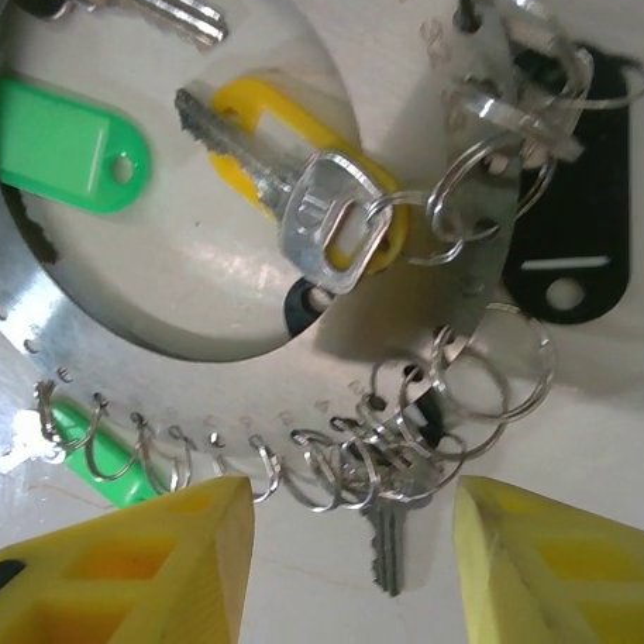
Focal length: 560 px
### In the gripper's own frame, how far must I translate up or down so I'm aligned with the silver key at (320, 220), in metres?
Shift 0.040 m up.

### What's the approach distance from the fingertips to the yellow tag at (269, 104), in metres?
0.040 m in the pointing direction.

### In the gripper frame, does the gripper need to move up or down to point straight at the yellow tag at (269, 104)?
It's up in the gripper's frame.

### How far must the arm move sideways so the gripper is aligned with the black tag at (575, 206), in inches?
About 1.5 in right, I think.

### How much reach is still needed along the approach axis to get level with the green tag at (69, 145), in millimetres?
About 53 mm.

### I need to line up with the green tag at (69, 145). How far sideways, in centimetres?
Probably 6.2 cm left.

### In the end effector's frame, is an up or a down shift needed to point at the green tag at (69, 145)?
It's up.

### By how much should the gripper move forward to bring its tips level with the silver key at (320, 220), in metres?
Still 0.029 m.

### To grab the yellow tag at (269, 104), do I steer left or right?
Going by the photo, left.

